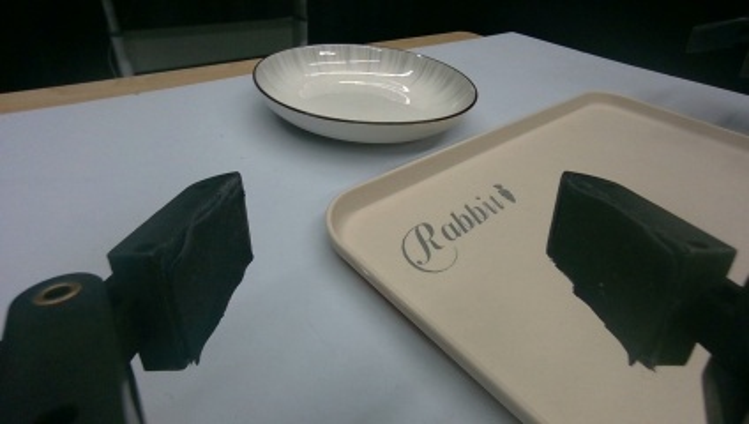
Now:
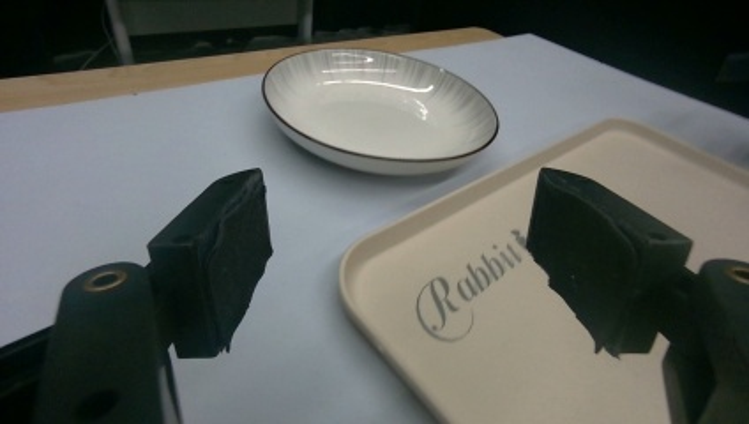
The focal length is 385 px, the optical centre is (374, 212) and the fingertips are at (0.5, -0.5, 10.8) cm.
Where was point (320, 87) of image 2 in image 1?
[308, 77]
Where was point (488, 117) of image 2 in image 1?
[468, 91]
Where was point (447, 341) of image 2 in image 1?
[432, 272]
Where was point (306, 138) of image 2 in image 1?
[295, 111]
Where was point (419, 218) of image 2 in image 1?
[402, 174]
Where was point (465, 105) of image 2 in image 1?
[448, 85]
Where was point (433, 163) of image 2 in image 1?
[415, 126]
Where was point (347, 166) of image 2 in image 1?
[335, 138]
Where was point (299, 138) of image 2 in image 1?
[289, 113]
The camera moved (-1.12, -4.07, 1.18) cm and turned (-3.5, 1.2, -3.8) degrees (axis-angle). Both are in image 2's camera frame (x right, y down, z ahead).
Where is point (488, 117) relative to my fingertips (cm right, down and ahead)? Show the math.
Same point in image 1: (468, 91)
Lens distortion: small
Corrected for the turn = (468, 91) rotated by (3.5, -1.2, 3.8) degrees = (470, 72)
Disparity in y = 72 − 117 = -45 px
Pixels from centre = 72 − 212 = -140 px
Depth = (focal length × move down − pixels from centre × move ahead) / disparity = (385 × (-4.07) − (-140) × 1.18) / (-45) = (-1566.95 − (-165.2)) / (-45) = -1401.75 / (-45) = 31.1 cm
Right of the camera = (x − centre x) × depth / focal length = (488 − 374) × 31.1 / 385 = 9.2 cm
Down from the camera = (y − centre y) × depth / focal length = (117 − 212) × 31.1 / 385 = -7.7 cm
From the fingertips = (right, down, depth) − fingertips = (9.2, -7.7, 31.1) − (0.5, -0.5, 10.8) = (8.7, -7.2, 20.3) cm
Would the fingertips close on that exact spot? no
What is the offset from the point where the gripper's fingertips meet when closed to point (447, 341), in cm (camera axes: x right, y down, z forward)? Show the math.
Same point in image 1: (432, 272)
Lens distortion: small
Corrected for the turn = (432, 272) rotated by (3.5, -1.2, 3.8) degrees = (420, 251)
Disparity in y = 251 − 341 = -90 px
Pixels from centre = 251 − 212 = 39 px
Depth = (focal length × move down − pixels from centre × move ahead) / disparity = (385 × (-4.07) − 39 × 1.18) / (-90) = (-1566.95 − 46.02) / (-90) = -1612.97 / (-90) = 17.9 cm
Right of the camera = (x − centre x) × depth / focal length = (447 − 374) × 17.9 / 385 = 3.4 cm
Down from the camera = (y − centre y) × depth / focal length = (341 − 212) × 17.9 / 385 = 6.0 cm
From the fingertips = (right, down, depth) − fingertips = (3.4, 6.0, 17.9) − (0.5, -0.5, 10.8) = (2.9, 6.5, 7.1) cm
Would the fingertips close on that exact spot? no
